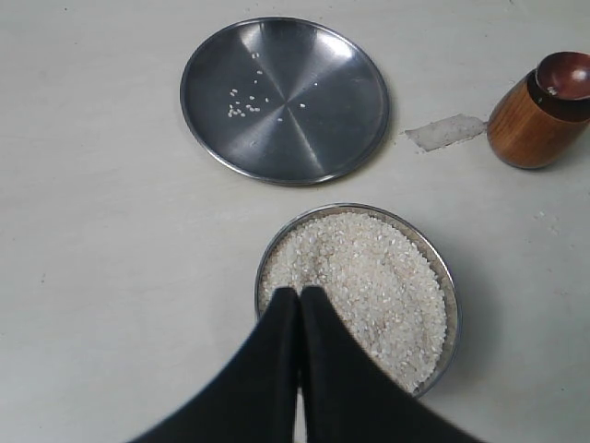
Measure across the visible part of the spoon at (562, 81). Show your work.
Actual size ≈ 4.2 cm
Endpoints: (562, 52), (562, 99)
Apparent size = 99 − 52 = 47 px
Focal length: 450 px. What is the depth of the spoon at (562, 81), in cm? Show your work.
Depth = focal length × actual size / apparent size = 450 × 4.2 / 47 = 40.2 cm
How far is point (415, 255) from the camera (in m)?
0.328
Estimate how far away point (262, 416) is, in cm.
6.3
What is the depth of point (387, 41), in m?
0.518
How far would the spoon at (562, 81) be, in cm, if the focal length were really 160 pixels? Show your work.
Depth = focal length × actual size / apparent size = 160 × 4.2 / 47 = 14.3 cm
